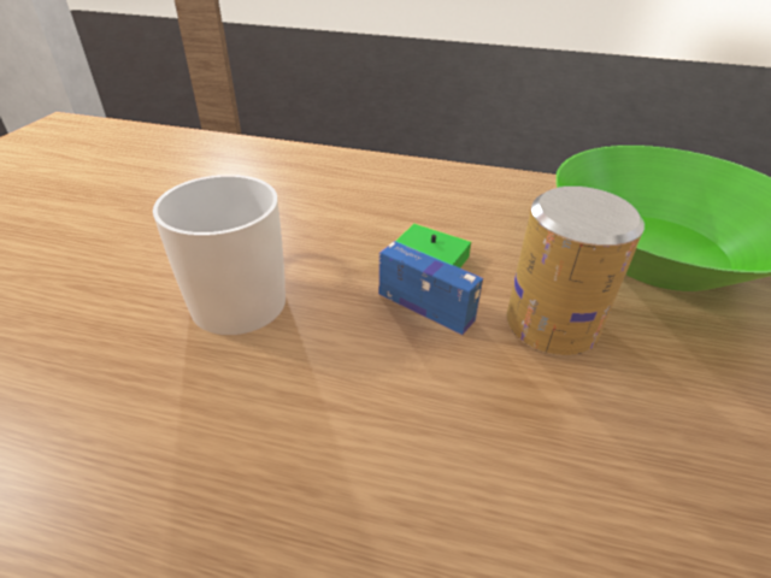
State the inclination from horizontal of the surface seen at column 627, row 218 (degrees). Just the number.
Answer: 0
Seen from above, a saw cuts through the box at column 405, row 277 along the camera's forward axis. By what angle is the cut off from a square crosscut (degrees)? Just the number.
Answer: 36
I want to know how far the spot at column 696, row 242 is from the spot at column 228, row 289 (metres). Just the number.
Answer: 0.456
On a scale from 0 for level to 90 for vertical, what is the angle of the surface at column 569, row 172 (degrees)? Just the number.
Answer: 51
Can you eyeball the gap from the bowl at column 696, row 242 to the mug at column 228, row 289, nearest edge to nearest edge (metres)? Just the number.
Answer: 0.250
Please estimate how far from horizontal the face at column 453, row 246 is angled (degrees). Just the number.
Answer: 0
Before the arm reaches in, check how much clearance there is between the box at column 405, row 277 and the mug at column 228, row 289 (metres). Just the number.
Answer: 0.077
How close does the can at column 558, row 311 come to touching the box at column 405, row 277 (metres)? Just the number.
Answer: 0.025
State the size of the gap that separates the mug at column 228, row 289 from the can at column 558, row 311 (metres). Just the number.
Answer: 0.182
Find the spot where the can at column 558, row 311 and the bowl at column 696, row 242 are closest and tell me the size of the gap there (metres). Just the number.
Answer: 0.024
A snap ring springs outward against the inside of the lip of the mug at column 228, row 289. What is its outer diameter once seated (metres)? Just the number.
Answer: 0.082
